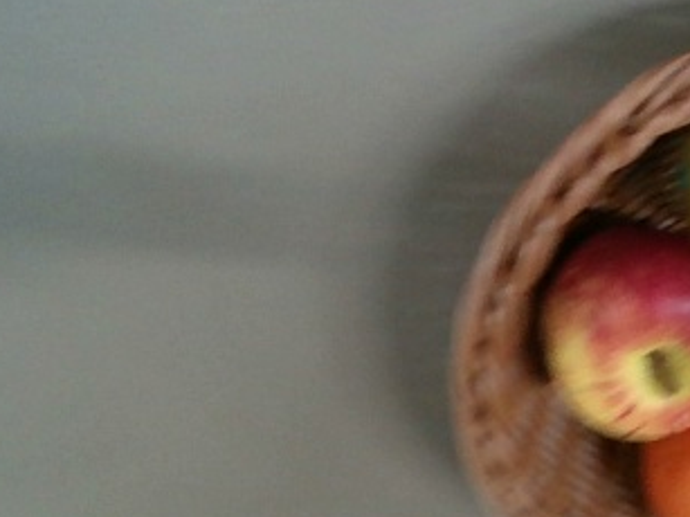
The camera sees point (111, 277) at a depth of 0.357 m.
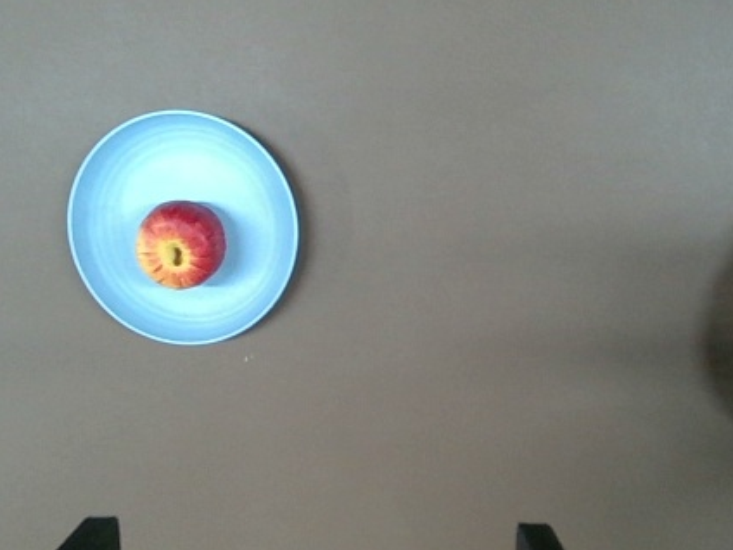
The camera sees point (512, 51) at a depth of 0.553 m.
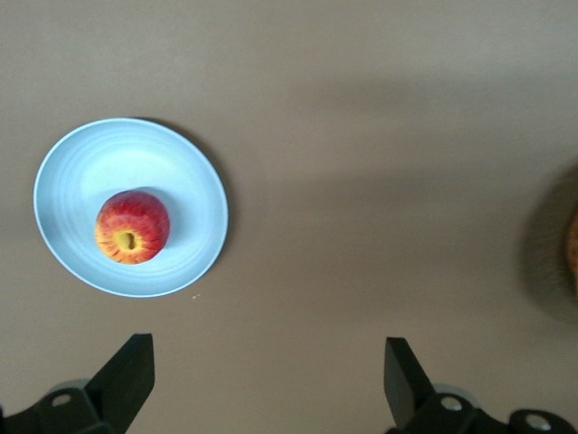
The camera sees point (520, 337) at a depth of 0.521 m.
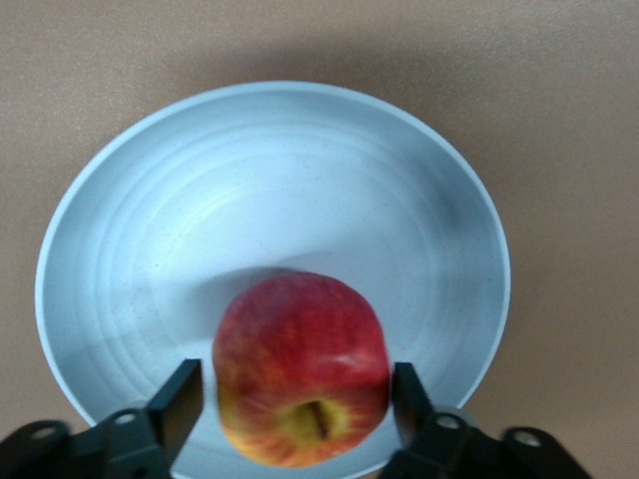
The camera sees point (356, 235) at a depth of 0.176 m.
